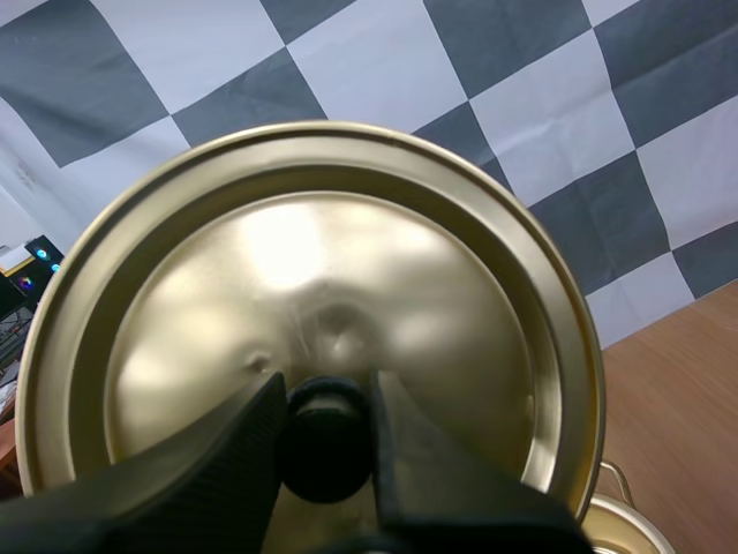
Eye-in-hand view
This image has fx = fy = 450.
Estimate depth: the round golden metal lid @ [438, 301]. -> 0.15 m.
Which is nearest the camera out of the spot at pixel [559, 478] and the spot at pixel [243, 72]? -> The spot at pixel [559, 478], by the look of it.
Estimate how far from the lens the spot at pixel [159, 350] is. -> About 0.15 m.
Give the depth of the spot at pixel [521, 383] relative to the camera. -> About 0.16 m from the camera.
